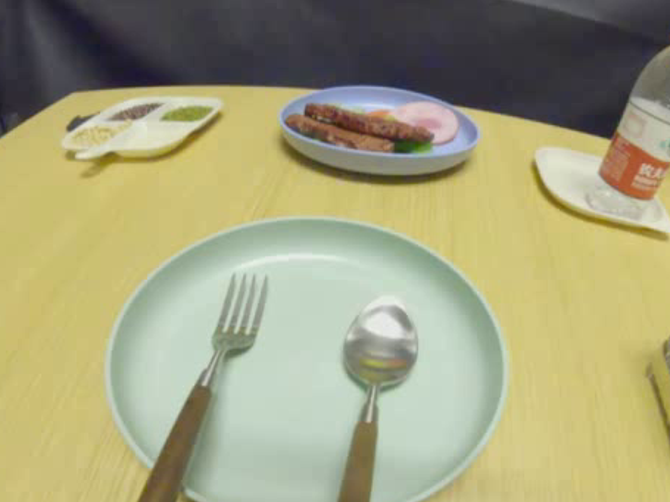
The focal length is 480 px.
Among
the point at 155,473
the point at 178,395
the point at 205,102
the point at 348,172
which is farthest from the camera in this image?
the point at 205,102

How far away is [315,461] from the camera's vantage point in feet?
0.654

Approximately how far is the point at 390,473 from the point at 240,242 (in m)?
0.187

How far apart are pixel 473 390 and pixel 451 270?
0.290ft

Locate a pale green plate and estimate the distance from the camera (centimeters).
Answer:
(435, 295), 28.4 centimeters

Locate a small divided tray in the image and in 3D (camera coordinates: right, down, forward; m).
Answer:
(140,125), at (-0.225, -0.174, 0.502)

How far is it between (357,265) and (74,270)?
210mm

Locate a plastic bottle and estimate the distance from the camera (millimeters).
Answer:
[653, 130], 329 millimeters

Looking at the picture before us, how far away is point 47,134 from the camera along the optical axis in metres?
0.543

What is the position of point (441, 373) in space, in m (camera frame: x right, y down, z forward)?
(0.057, 0.075, 0.243)

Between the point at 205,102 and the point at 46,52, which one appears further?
the point at 46,52

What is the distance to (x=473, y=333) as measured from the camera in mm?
255

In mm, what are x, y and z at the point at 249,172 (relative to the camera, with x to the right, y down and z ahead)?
(-80, -85, 437)

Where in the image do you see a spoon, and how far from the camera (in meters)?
[360,446], 0.178 meters

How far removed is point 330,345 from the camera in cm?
26.1

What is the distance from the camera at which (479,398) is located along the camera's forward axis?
221 millimetres

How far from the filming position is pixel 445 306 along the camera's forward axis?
0.277m

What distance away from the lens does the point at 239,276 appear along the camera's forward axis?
298mm

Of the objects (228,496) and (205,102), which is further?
(205,102)

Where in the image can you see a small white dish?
(573, 178)

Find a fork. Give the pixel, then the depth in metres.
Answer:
[171,460], 0.158 metres

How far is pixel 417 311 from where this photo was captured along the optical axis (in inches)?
11.03

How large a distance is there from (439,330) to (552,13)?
2.134 ft
